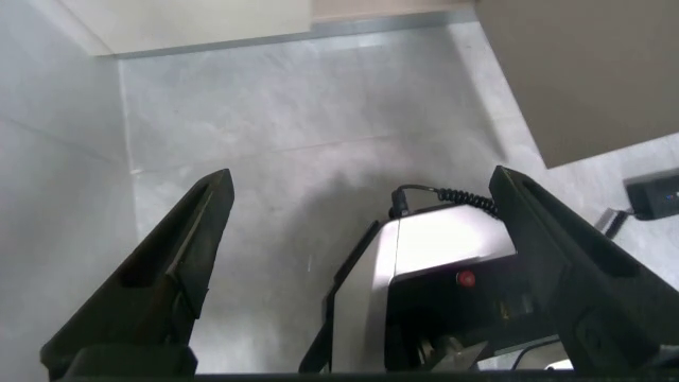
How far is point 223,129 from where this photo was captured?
812mm

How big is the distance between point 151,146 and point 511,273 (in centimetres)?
78.9

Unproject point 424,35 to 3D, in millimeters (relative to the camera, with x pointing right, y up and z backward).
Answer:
(223, 412, -888)

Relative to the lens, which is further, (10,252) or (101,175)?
(101,175)

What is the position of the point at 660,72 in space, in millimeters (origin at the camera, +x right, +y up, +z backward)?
(454, 173, -482)

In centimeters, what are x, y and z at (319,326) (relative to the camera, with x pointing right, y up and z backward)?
(-4.2, -29.4, -77.3)

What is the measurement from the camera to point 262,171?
2.651ft

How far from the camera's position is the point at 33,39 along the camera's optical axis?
51.8 centimetres

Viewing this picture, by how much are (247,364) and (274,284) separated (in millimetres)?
177

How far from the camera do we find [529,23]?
0.651m

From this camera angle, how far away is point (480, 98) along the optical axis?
2.882 ft

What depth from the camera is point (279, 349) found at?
0.759 m

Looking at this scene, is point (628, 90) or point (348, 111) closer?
point (628, 90)

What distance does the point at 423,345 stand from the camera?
1.842ft

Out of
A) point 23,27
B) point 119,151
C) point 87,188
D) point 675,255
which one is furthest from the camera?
point 675,255

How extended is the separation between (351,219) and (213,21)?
493mm

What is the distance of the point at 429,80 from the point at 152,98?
671 millimetres

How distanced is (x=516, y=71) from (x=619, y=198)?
46.7cm

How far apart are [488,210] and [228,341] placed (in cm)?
59.8

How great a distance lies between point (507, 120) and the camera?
87.7cm

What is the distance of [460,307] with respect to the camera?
558 mm

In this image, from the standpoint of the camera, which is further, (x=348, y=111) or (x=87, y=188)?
(x=348, y=111)

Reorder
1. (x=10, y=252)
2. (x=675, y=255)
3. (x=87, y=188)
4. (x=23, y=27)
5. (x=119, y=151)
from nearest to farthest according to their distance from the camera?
(x=10, y=252) → (x=23, y=27) → (x=87, y=188) → (x=119, y=151) → (x=675, y=255)
